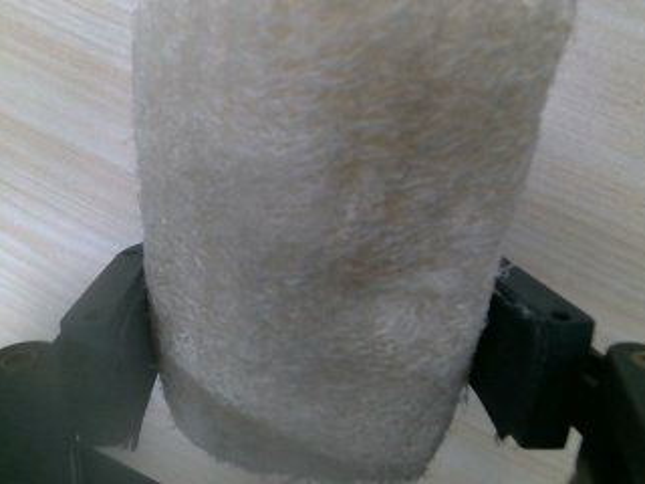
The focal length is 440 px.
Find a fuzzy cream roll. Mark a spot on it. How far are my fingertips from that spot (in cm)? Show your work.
Where the fingertips would meet: at (298, 267), depth ≈ 11.2 cm
Fuzzy cream roll: at (339, 115), depth ≈ 4.9 cm
Ahead = object depth − fingertip depth = 4.9 − 11.2 = -6.3 cm
Right of the fingertips ≈ 0.0 cm
Down from the fingertips ≈ -2.1 cm
Distance = √(ahead² + right² + down²) = √((-6.3)² + 0.0² + (-2.1)²) = 6.6 cm
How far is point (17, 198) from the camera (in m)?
0.15
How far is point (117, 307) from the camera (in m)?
0.07
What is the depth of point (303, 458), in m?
0.07
